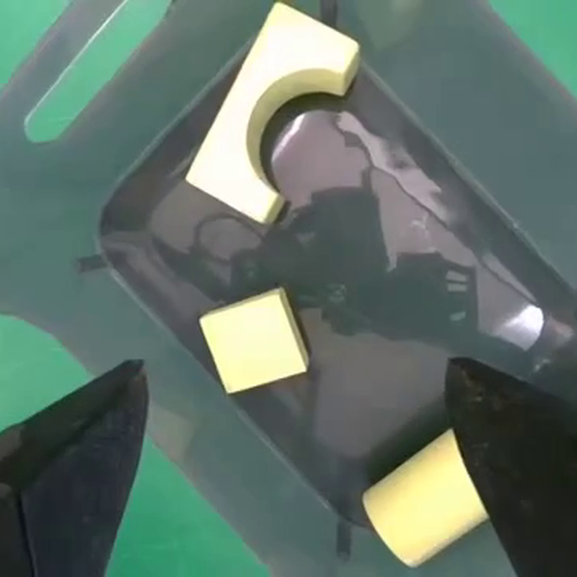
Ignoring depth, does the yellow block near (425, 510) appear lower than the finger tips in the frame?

yes

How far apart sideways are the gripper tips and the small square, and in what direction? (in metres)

0.008 left

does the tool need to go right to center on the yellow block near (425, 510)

yes

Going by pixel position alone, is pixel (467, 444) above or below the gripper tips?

below

